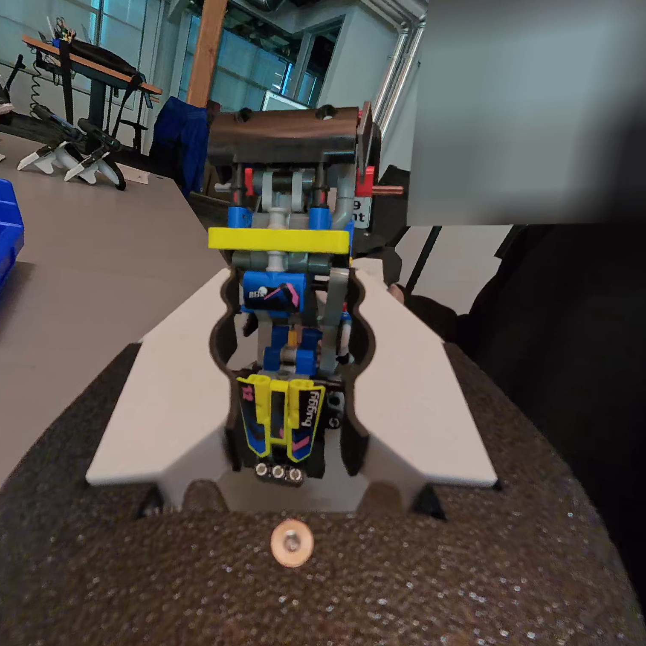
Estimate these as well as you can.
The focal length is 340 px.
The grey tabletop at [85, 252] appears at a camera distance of 0.510 m.
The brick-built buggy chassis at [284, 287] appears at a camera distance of 0.130 m.
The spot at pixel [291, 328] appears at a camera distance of 0.148 m.
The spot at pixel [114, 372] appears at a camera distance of 0.081 m.
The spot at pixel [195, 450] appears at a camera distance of 0.066 m.
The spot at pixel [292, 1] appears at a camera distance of 4.275 m.
